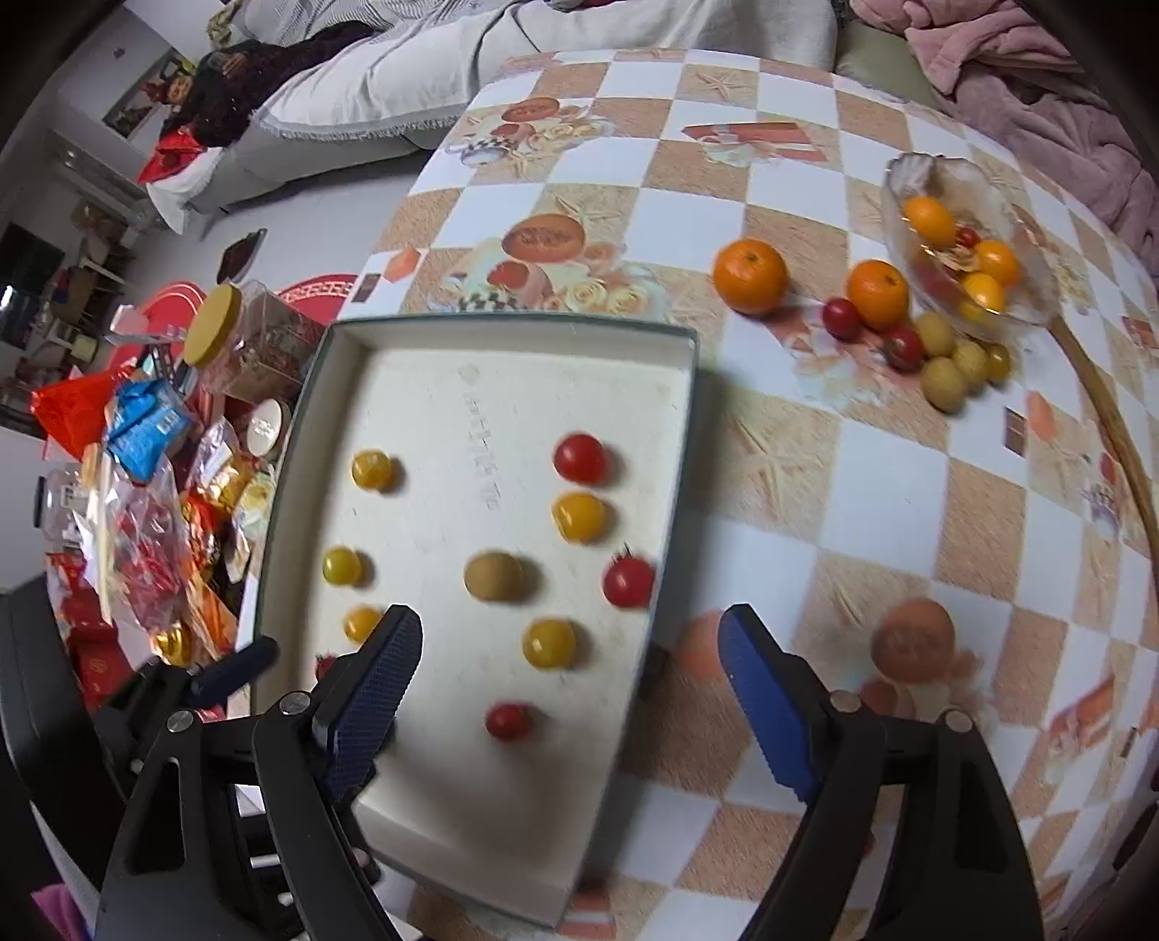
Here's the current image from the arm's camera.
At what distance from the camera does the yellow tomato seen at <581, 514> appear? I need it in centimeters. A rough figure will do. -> About 19 cm.
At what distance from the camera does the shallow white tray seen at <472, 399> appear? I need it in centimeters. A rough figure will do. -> About 23 cm.
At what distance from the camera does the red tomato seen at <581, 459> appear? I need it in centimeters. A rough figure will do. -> About 19 cm.
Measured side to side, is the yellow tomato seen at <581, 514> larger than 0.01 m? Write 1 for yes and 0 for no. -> 1
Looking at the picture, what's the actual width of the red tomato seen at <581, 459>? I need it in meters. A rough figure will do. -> It's about 0.02 m across.
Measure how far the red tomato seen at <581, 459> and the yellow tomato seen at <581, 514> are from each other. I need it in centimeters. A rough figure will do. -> 2 cm or so.
